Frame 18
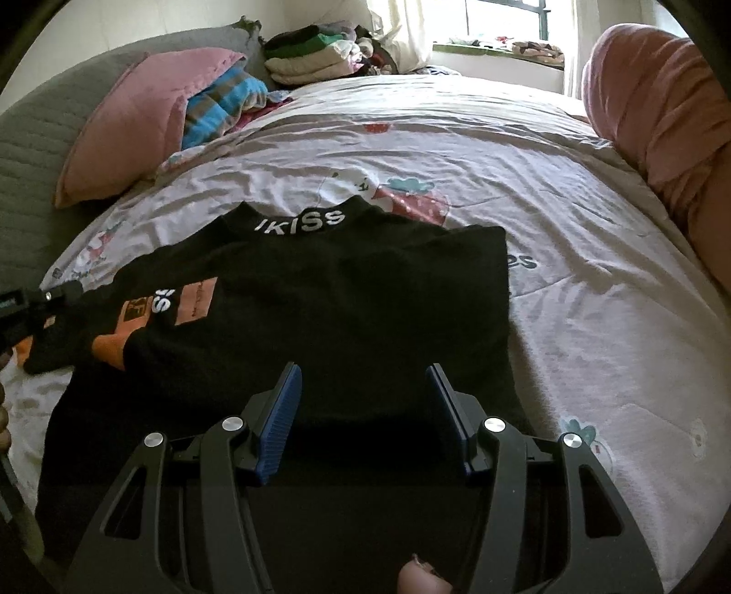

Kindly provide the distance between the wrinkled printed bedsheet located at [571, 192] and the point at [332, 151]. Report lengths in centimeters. 35.3
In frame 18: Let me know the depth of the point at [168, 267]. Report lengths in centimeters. 25.7
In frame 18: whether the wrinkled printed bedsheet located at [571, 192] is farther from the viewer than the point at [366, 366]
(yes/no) Yes.
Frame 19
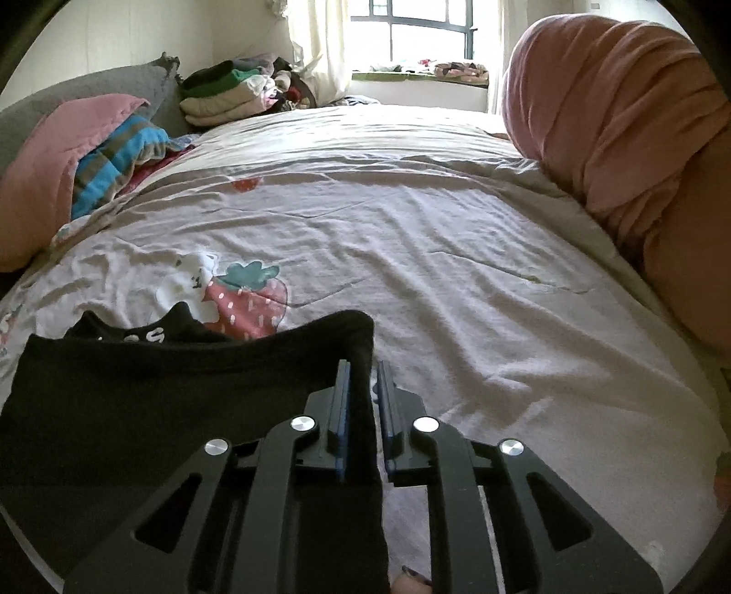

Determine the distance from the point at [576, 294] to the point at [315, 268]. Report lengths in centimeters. 23.1
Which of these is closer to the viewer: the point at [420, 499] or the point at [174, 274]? point at [420, 499]
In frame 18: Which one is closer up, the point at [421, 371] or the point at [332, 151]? point at [421, 371]
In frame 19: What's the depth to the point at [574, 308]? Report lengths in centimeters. 18.1
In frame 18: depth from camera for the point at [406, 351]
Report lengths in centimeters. 16.1
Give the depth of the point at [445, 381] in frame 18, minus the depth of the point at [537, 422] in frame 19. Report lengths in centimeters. -3.0
